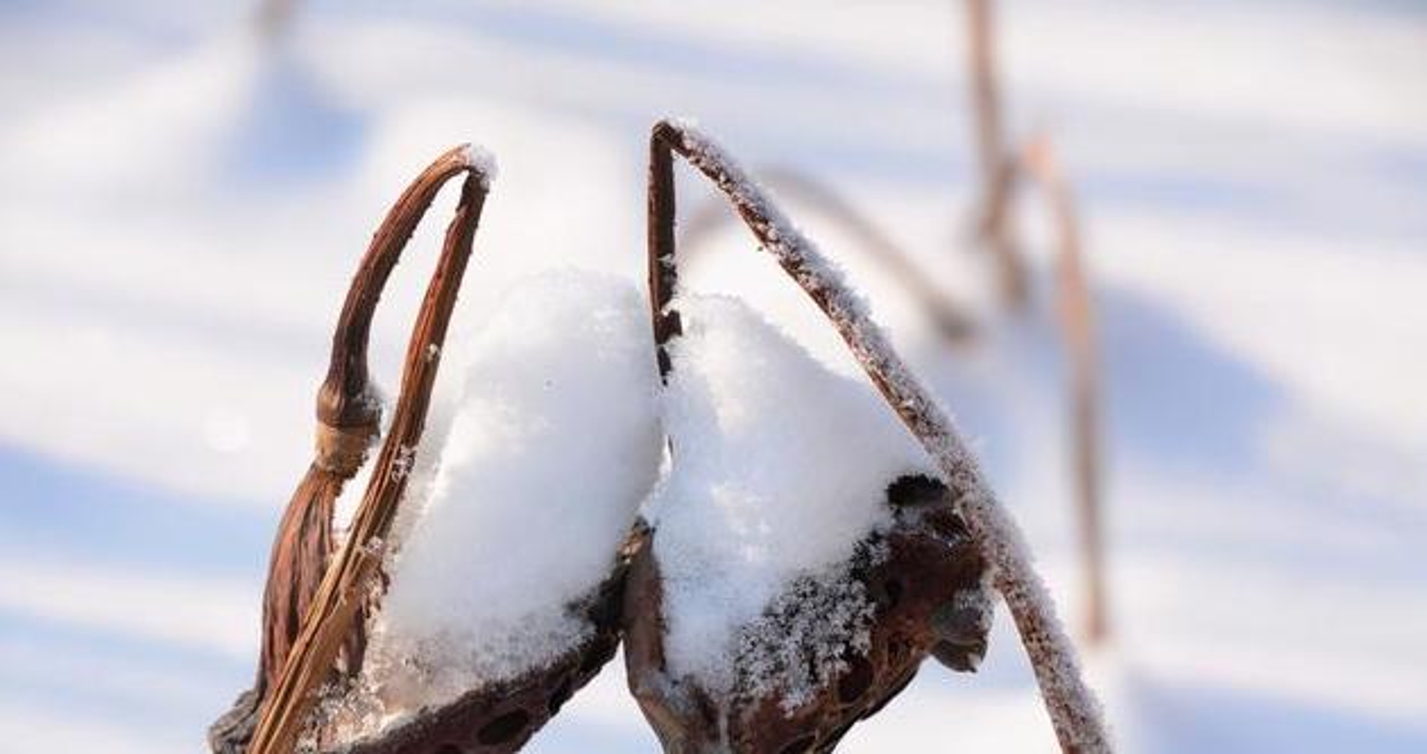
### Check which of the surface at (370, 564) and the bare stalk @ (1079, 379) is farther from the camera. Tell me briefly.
Looks like the bare stalk @ (1079, 379).

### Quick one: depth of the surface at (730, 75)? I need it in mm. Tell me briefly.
1867 mm.

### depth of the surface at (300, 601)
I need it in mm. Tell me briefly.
Somewhere near 724 mm.

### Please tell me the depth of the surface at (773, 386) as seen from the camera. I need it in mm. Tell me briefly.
Estimated at 728 mm.

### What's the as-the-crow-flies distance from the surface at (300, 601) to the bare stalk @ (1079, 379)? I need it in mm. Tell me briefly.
Approximately 709 mm.

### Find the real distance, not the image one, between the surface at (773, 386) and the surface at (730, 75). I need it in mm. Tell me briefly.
Looks like 1150 mm.

